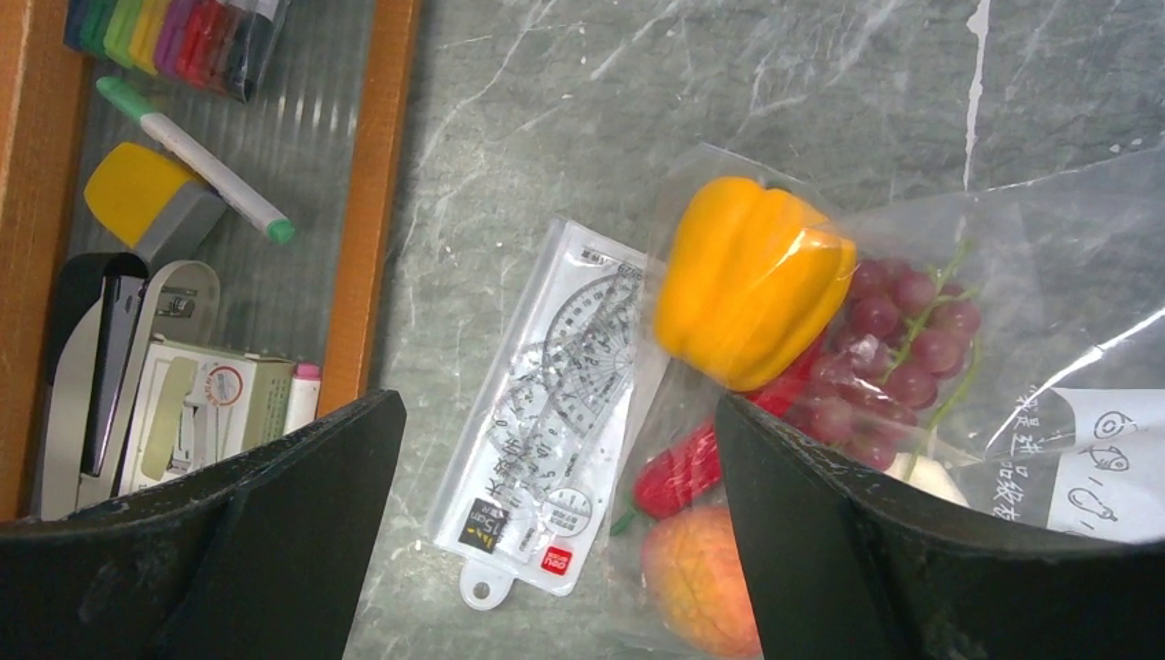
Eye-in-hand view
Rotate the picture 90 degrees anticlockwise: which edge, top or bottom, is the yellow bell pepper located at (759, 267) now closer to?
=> Top.
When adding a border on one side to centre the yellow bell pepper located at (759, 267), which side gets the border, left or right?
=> Right.
